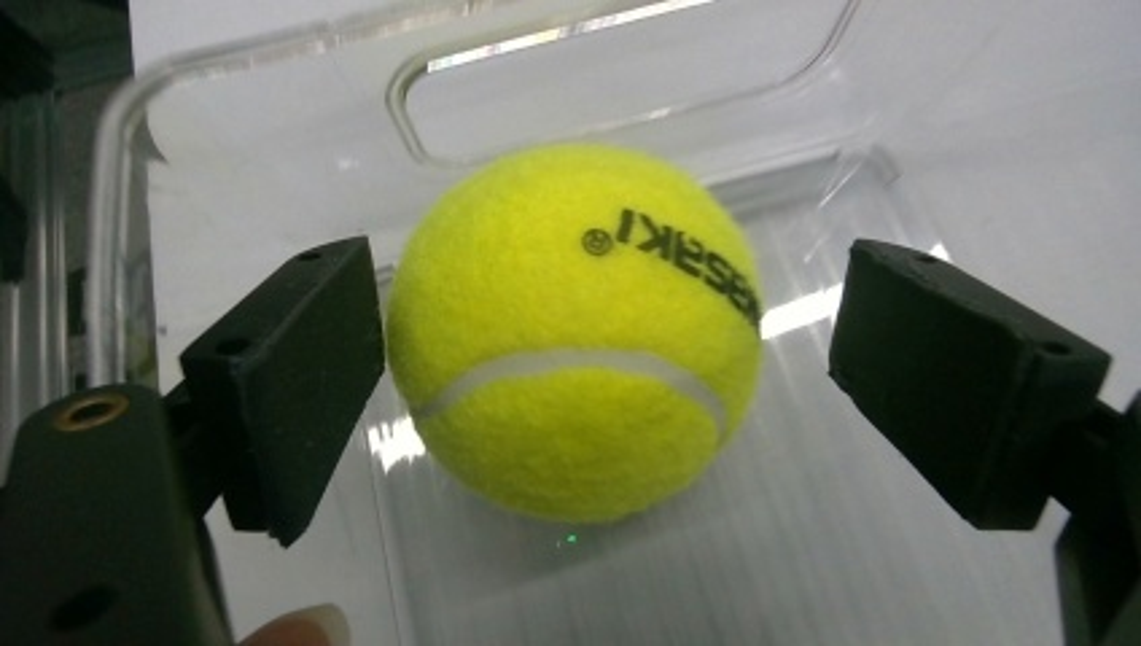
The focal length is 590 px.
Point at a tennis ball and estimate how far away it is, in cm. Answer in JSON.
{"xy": [574, 335], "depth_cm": 7.9}
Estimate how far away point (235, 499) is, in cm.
7.2
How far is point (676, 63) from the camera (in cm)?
17.1
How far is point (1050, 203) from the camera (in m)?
0.15
